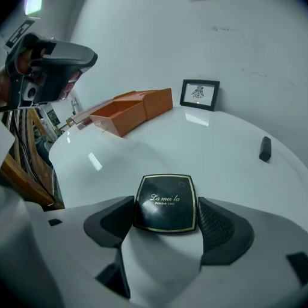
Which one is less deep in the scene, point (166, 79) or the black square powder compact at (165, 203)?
The black square powder compact at (165, 203)
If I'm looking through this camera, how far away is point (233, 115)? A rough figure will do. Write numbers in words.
Twenty-seven centimetres
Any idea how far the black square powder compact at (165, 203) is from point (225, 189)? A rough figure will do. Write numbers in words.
Nine centimetres
